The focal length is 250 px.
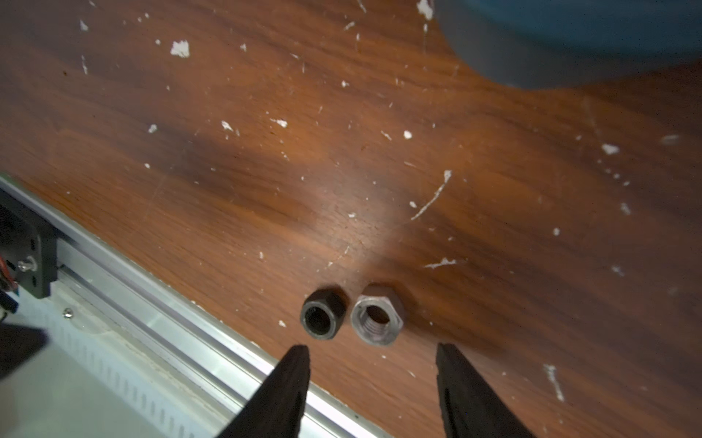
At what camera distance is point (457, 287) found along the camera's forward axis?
0.369 ft

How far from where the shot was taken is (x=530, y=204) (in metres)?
0.099

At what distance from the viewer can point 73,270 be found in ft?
0.717

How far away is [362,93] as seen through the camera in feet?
0.369

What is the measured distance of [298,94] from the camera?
0.401 ft

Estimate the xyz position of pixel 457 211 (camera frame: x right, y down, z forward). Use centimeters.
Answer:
(4.1, -0.4, 10.8)

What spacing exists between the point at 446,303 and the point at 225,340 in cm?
15.3

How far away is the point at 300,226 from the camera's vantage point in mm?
134

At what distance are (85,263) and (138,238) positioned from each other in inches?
3.21

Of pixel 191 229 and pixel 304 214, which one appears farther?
pixel 191 229

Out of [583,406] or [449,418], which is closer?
[449,418]

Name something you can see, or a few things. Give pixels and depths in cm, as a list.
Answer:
- black nut (323, 318): 13.3 cm
- silver nut (375, 320): 12.7 cm

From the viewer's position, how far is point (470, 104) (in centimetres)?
10.0

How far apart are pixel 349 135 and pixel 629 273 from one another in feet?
0.402

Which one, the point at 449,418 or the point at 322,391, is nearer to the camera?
the point at 449,418

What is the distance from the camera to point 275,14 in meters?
0.120

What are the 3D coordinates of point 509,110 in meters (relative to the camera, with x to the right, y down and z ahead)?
(0.057, -0.040, 0.096)

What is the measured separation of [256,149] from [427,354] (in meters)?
0.135
